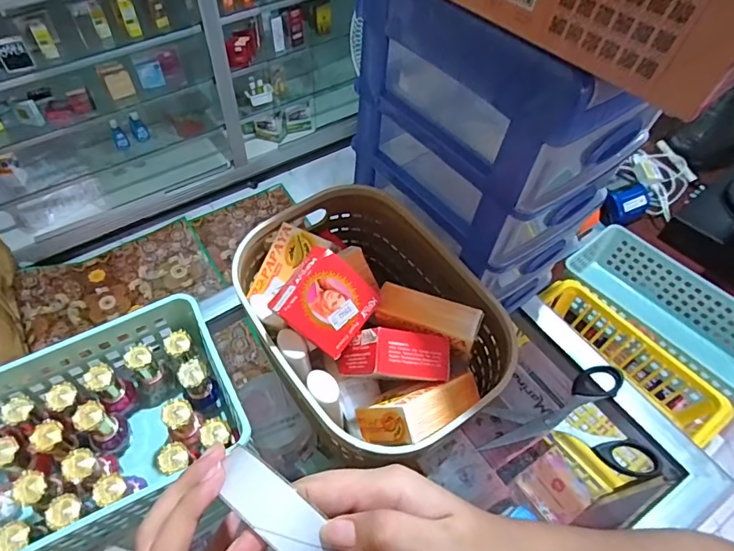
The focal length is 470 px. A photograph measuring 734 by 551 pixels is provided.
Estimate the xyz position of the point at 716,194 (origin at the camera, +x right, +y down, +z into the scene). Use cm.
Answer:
(59.2, -13.7, 87.0)

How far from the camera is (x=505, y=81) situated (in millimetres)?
274

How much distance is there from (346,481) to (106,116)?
5.239 ft

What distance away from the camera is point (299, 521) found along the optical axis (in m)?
0.21

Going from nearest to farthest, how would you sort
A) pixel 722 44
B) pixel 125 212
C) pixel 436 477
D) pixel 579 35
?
pixel 722 44 < pixel 579 35 < pixel 436 477 < pixel 125 212

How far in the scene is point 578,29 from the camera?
22.6cm

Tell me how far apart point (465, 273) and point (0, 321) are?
145.8cm

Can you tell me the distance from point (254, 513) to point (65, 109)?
62.20 inches

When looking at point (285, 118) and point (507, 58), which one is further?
point (285, 118)

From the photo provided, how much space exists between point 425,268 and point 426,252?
17mm

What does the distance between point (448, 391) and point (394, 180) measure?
181mm

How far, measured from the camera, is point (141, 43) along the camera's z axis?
141.0cm

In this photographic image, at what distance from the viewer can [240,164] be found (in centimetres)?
182.6

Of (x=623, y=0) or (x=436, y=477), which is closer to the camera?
(x=623, y=0)

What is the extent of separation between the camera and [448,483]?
1.836ft

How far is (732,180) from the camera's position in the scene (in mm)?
854

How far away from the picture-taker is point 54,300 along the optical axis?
58.52 inches

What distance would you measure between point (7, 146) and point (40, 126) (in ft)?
0.45

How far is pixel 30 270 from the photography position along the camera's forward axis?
1515mm

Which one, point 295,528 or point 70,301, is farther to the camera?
point 70,301

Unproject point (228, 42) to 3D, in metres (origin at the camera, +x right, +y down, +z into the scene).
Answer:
(-0.468, -0.765, 1.538)

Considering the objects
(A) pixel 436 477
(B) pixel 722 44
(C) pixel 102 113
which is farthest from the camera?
(C) pixel 102 113

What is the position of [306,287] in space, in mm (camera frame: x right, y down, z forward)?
(-43, 8, 316)
